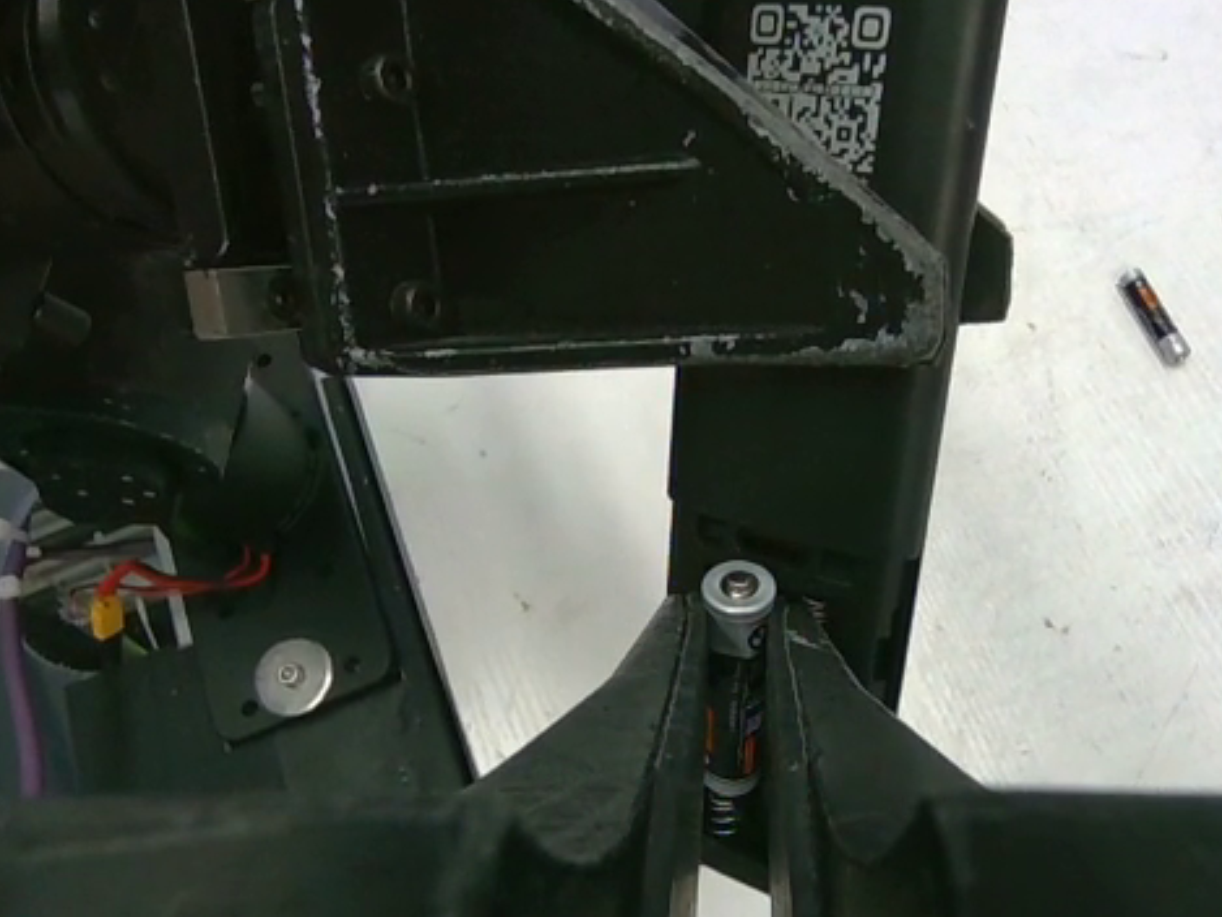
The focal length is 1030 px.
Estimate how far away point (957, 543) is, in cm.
39.2
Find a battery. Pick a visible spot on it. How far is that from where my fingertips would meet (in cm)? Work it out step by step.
Where the fingertips would meet: pixel (735, 628), depth: about 14.9 cm
Battery: pixel (741, 592), depth: about 14.4 cm
Ahead = object depth - fingertip depth = 14.4 - 14.9 = -0.5 cm
Right of the fingertips: about 0.1 cm
Down from the fingertips: about -0.6 cm
Straight-line distance = sqrt(ahead^2 + right^2 + down^2) = sqrt((-0.5)^2 + 0.1^2 + (-0.6)^2) = 0.8 cm
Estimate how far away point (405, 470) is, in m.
0.417
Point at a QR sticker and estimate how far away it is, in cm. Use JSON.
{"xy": [816, 53], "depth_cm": 12.2}
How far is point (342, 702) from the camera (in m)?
0.381
